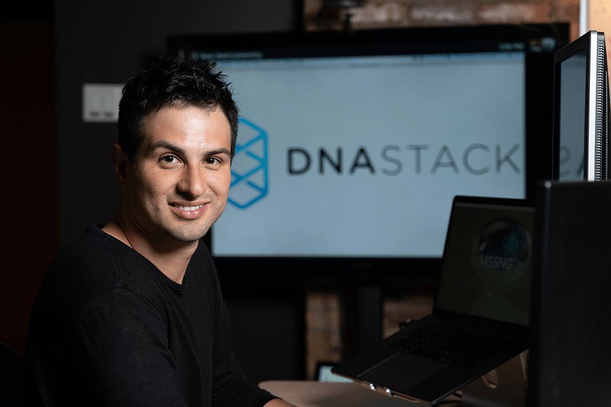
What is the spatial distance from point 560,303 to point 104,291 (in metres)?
0.68

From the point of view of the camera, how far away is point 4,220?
383 cm

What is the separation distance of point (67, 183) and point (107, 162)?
21 cm

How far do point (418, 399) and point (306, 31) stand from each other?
157 cm

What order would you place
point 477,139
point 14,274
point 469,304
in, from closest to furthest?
point 469,304
point 477,139
point 14,274

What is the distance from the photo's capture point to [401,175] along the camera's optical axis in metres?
2.06

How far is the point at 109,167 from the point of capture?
7.43 ft

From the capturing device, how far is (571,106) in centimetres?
99

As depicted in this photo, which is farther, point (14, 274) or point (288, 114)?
point (14, 274)

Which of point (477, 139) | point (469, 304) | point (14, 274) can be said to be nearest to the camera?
point (469, 304)

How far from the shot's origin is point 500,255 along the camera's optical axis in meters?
1.11

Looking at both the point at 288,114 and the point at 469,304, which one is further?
the point at 288,114

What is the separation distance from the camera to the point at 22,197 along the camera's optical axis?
3.79 metres

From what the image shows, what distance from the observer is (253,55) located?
205 centimetres

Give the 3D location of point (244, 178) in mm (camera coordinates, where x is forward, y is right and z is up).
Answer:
(2100, -264, 107)

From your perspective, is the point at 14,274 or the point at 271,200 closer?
the point at 271,200

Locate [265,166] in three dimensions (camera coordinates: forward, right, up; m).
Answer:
(2.10, -0.17, 0.16)

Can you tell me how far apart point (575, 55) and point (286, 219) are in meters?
1.37

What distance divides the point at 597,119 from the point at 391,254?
1317 mm

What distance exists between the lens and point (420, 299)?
229 centimetres

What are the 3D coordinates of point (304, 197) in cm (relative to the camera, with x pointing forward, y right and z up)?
(210, -1, 2)

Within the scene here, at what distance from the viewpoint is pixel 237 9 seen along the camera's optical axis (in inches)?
88.4

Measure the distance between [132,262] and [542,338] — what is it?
0.71 meters
